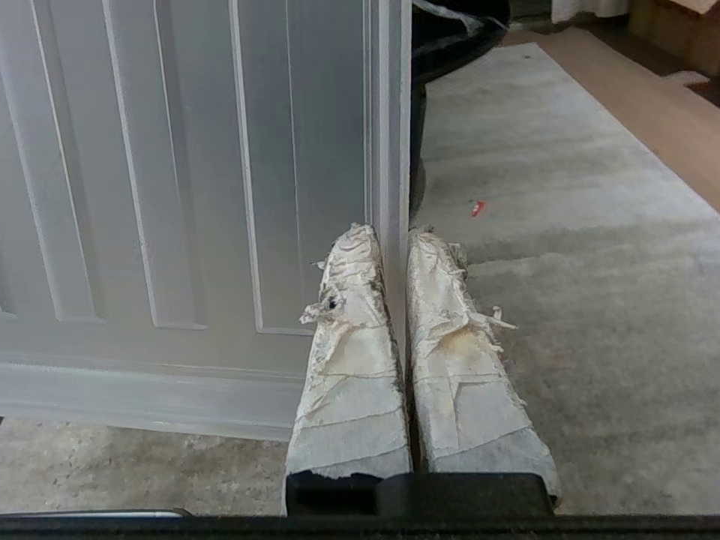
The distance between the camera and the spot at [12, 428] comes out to 0.848 m.
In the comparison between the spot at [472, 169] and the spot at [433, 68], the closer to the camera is the spot at [433, 68].
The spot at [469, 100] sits 1.647 m from the camera.
